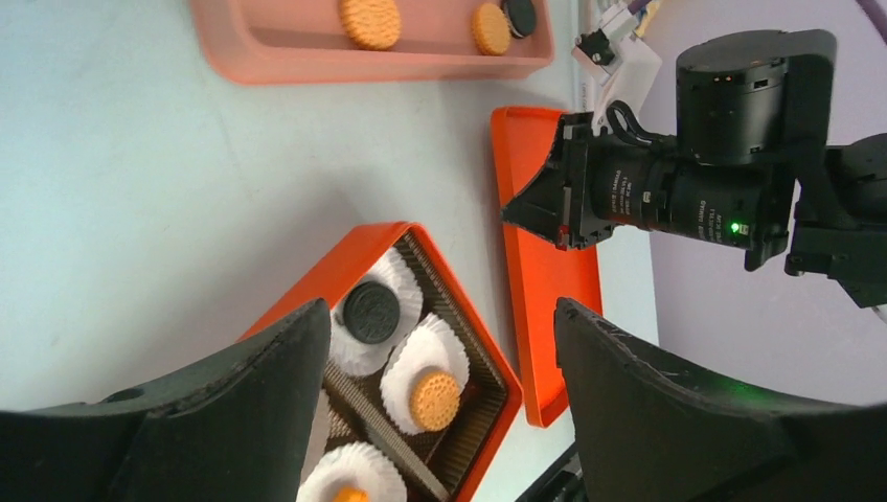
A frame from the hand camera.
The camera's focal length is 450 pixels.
Prompt: The orange cookie @ (380, 26), left of the hand or right of it?
Response: Left.

Prompt: Along the approach direction, how far must the gripper still advance to reach the orange box @ (552, 274)? Round it.
Response: 23 cm.

Prompt: In the direction the gripper is pointing, how far off is the orange cookie @ (380, 26)? Round it.
Response: 25 cm.

